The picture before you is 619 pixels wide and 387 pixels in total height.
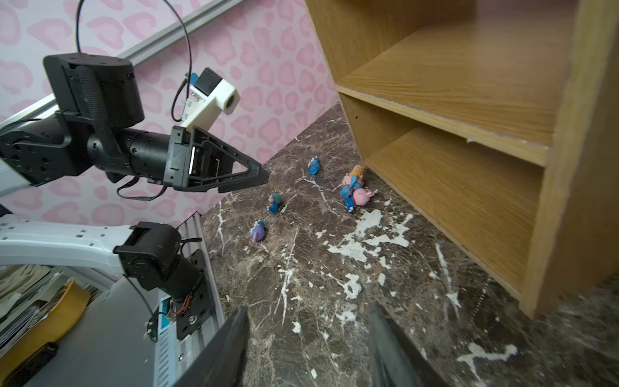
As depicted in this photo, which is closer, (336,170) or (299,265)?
(299,265)

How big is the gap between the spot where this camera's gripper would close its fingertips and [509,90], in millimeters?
191

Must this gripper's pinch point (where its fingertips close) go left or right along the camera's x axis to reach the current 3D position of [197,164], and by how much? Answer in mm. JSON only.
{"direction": "left", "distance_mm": 122}

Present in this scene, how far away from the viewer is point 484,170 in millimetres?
297

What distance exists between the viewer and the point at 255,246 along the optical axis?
450 mm

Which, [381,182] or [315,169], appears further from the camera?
[315,169]

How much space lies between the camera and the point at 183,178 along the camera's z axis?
231 mm

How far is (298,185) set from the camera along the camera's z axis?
53.8 centimetres

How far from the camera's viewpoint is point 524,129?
122 millimetres

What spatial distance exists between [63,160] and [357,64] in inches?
15.95

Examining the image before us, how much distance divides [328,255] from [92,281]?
0.701 m

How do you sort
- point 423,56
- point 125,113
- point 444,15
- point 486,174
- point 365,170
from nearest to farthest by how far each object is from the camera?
point 125,113 < point 423,56 < point 486,174 < point 444,15 < point 365,170

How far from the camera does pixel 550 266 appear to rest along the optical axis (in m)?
0.147

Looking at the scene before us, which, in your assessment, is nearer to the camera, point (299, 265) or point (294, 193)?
point (299, 265)

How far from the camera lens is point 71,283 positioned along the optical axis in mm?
579

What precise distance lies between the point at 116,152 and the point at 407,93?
33.0 centimetres

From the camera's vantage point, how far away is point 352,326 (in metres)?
0.259

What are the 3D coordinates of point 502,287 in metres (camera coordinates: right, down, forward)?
(0.198, 0.088, 0.219)

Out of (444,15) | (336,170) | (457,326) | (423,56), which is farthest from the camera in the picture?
(336,170)

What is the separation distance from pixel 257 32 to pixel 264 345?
75.0 centimetres

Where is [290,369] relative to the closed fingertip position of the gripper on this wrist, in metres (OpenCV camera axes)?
(-0.021, 0.144, 0.164)

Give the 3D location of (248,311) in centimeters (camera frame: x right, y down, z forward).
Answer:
(-9.4, 17.3, 34.5)

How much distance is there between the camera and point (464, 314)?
0.715ft

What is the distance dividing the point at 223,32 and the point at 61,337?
2.837 ft

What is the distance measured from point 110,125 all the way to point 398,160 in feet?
1.355

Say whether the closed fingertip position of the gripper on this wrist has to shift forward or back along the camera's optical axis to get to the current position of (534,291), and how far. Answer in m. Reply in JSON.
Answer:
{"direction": "forward", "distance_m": 0.074}

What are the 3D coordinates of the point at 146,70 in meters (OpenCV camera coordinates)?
(-0.414, -0.299, 0.557)
